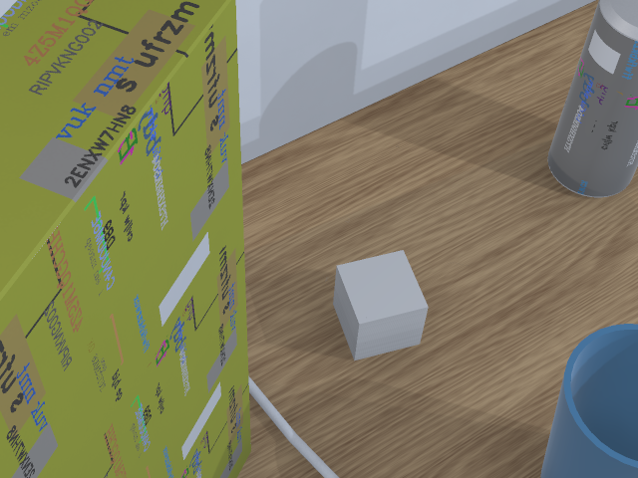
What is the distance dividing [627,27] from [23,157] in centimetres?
37.4

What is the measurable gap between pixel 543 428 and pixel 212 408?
200mm

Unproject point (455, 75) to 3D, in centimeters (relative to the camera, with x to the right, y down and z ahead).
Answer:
(9.1, -11.0, 69.1)

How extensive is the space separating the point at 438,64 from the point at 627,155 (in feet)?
0.693

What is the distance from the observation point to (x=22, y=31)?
0.273 metres

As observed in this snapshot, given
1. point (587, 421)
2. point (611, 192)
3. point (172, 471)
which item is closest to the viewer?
point (172, 471)

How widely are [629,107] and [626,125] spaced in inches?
0.60

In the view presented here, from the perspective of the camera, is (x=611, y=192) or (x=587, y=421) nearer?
(x=587, y=421)

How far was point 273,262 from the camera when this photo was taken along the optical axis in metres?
0.595

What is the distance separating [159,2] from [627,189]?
42.8 cm

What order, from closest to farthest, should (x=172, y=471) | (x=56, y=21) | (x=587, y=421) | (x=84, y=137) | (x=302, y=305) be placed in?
(x=84, y=137) < (x=56, y=21) < (x=172, y=471) < (x=587, y=421) < (x=302, y=305)

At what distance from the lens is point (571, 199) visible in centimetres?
63.2

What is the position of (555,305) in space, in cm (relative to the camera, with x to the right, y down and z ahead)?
(13.4, 3.8, 58.5)

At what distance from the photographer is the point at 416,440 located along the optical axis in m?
0.533

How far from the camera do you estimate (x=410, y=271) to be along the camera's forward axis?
1.802 feet

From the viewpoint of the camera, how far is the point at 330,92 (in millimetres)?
719

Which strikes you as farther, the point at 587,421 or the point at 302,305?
the point at 302,305

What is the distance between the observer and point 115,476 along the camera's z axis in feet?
1.112

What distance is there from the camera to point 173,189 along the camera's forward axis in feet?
0.969

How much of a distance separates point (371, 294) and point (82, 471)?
25.4cm

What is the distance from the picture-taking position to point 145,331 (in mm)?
316

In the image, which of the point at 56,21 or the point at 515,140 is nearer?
the point at 56,21

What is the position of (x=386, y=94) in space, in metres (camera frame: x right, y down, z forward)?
(0.049, -0.107, 0.760)
